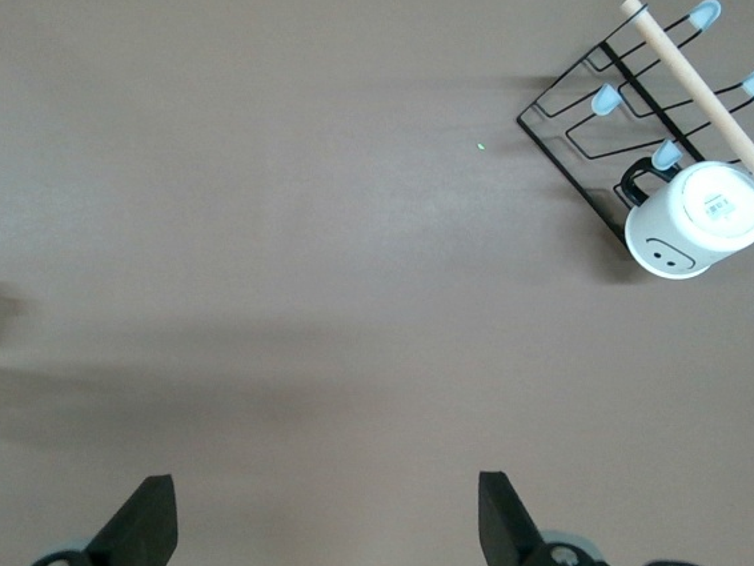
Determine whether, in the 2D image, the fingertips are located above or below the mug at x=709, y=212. below
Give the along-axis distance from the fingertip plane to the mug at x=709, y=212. 29.5 centimeters
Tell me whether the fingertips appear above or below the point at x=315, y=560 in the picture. above
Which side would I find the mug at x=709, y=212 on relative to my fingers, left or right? right
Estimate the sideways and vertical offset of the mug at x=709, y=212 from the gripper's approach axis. right by 31.9 centimeters; up by 9.9 centimeters
